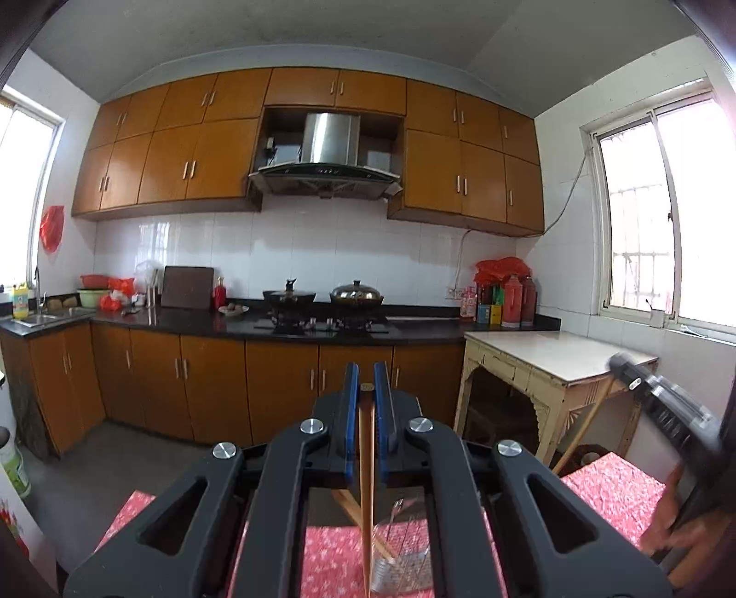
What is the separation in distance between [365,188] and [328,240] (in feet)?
1.438

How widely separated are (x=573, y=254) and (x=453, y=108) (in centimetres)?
126.1

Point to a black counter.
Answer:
(221, 324)

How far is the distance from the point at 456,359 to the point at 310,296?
0.876 metres

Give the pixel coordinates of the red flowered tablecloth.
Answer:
(614, 495)

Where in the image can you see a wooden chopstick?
[365, 488]

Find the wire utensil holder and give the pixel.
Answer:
(402, 564)

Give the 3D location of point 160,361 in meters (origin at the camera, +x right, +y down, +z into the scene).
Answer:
(-1.121, 0.337, 1.216)

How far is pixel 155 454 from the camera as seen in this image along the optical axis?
1085 mm

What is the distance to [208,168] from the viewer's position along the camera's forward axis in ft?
4.422

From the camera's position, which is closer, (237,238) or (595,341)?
(595,341)

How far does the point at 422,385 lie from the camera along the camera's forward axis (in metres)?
1.465

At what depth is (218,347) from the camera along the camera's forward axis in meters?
1.269

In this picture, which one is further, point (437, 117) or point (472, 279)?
point (472, 279)

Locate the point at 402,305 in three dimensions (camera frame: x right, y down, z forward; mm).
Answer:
(244, 45, 1986)

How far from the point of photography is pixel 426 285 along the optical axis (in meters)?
2.010

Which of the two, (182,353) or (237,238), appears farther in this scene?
(237,238)

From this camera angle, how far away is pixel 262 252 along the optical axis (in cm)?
180.4

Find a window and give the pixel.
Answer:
[667,221]

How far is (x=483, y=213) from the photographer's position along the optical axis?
164.8 centimetres

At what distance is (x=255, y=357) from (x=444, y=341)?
96.8 centimetres

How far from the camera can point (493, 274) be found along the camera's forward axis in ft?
6.180
